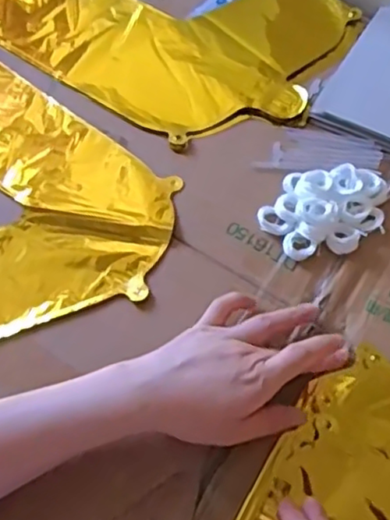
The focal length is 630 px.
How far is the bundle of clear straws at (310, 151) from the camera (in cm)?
53.7
